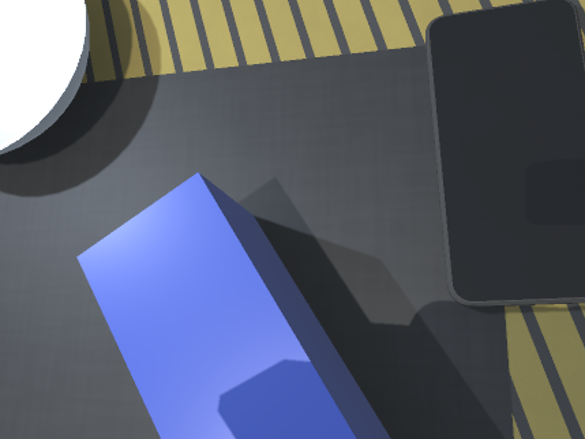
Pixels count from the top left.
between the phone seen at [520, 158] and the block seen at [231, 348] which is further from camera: Of the phone seen at [520, 158] and the block seen at [231, 348], the one sitting further away is the phone.
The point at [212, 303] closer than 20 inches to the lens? yep
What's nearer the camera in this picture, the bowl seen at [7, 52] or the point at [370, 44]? Between the bowl seen at [7, 52] and the point at [370, 44], the lens is nearest to the point at [370, 44].
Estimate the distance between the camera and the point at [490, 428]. Along the camera's viewing axis, the point at [490, 428] is 9.1 inches out.
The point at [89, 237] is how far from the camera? The depth of the point at [89, 237] is 11.8 inches.
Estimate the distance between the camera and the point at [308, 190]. The estimated depth of the point at [308, 190] from the camera is 10.8 inches.
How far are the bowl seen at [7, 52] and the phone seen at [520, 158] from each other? From the bowl seen at [7, 52] to the phone seen at [520, 158] it is 12.3 inches.
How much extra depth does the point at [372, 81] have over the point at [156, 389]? The point at [372, 81] is more remote from the camera than the point at [156, 389] by 3.4 inches.
